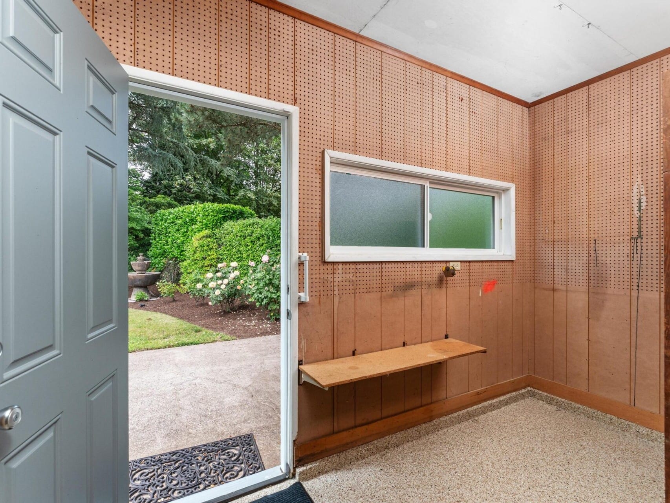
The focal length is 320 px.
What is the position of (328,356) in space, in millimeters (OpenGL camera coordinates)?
(-43, -657, -2023)

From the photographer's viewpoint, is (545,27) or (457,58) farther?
(457,58)

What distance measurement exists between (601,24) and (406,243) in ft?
5.87

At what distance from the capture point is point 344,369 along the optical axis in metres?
1.85

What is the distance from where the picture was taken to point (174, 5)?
1592mm

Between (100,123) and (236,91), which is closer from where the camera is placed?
(100,123)

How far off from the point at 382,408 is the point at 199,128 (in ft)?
15.2

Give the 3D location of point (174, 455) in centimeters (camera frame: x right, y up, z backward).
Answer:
(-105, -133, -210)

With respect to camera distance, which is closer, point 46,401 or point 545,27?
point 46,401

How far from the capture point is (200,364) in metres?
3.90

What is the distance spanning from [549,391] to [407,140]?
2.49m

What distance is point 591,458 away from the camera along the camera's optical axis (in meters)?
2.00

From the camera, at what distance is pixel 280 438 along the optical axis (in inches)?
91.1

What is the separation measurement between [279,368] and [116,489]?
2.49 m

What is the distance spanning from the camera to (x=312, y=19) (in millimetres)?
1952

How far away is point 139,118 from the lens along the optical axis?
4766 millimetres

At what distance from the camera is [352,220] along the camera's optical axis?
2.22m

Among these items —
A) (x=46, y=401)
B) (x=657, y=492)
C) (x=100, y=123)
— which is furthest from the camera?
(x=657, y=492)

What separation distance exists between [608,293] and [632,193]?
0.76 metres

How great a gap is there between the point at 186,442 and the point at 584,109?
4007 millimetres

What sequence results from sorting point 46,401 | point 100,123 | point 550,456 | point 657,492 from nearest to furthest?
1. point 46,401
2. point 100,123
3. point 657,492
4. point 550,456

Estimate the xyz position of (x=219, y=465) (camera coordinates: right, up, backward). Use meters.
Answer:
(-0.71, -1.32, -1.99)

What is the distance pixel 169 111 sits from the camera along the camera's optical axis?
4742 millimetres
